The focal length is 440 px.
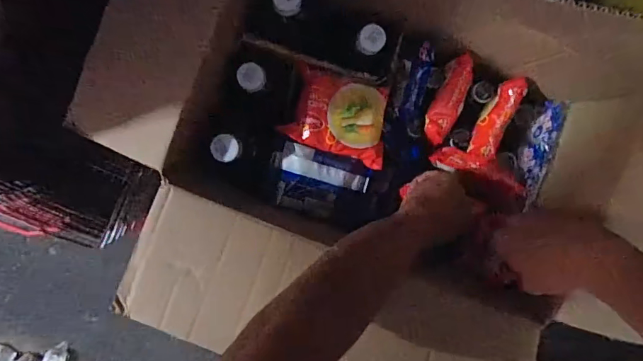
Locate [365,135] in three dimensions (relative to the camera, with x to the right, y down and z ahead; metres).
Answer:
(0.051, -0.052, 0.513)

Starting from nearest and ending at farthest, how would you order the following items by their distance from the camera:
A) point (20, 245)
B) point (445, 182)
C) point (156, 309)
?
1. point (156, 309)
2. point (445, 182)
3. point (20, 245)

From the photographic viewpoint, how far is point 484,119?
0.560 m

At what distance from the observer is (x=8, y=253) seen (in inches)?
45.43

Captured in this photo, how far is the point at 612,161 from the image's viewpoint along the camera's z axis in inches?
18.44

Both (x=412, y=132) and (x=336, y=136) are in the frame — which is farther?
(x=412, y=132)

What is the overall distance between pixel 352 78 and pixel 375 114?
0.164ft

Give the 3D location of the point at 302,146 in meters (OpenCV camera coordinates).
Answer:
(-0.022, -0.039, 0.504)

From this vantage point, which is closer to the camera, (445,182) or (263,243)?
(263,243)

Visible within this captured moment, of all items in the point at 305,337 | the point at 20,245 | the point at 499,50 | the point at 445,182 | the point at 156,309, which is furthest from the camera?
the point at 20,245

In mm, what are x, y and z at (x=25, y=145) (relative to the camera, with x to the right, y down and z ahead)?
(-525, -62, 782)

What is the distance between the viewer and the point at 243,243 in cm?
42.3

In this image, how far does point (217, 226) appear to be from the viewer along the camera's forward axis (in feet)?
1.383

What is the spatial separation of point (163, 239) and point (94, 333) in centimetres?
108.2

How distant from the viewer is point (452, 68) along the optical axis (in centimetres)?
55.6

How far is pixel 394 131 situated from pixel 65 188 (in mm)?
656

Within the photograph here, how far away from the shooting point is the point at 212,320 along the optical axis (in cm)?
40.9

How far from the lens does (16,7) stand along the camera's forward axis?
676 mm

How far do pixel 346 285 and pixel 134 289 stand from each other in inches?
8.08

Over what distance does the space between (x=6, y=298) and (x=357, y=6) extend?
1233 mm

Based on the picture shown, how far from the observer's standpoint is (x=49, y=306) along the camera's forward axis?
1.247 meters

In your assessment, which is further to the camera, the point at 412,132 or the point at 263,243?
the point at 412,132

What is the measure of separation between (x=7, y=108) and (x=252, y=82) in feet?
1.695
